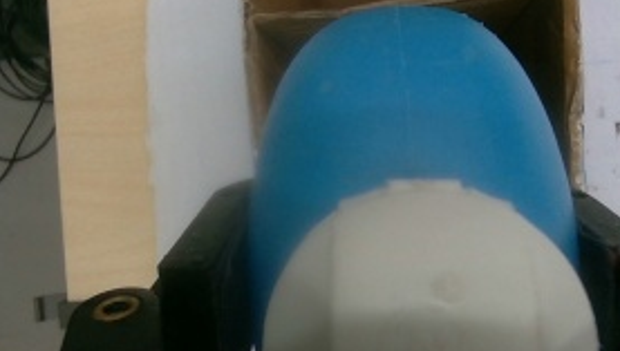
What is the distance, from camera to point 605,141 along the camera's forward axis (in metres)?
0.285

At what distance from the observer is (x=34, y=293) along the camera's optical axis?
3.867 feet

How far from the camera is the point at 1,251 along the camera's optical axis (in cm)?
119.8

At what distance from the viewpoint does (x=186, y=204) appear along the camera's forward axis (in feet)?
1.132

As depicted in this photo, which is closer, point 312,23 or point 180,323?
point 180,323

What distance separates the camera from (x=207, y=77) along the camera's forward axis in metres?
0.341

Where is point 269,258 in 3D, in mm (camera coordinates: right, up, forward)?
(-6, -13, 77)

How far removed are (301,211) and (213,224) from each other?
0.019 m

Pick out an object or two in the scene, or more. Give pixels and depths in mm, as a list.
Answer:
- box (533, 14): 155 mm

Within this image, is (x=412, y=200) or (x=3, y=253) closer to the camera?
(x=412, y=200)

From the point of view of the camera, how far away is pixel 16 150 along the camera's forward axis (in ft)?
3.881

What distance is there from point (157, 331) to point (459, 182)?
0.045 m

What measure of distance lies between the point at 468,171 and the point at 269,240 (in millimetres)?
32

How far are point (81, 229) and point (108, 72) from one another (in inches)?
4.69

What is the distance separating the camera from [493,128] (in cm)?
7.1

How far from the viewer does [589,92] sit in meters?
0.287

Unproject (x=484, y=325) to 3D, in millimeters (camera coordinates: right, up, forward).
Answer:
(19, -16, 51)

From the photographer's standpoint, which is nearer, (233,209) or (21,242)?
(233,209)
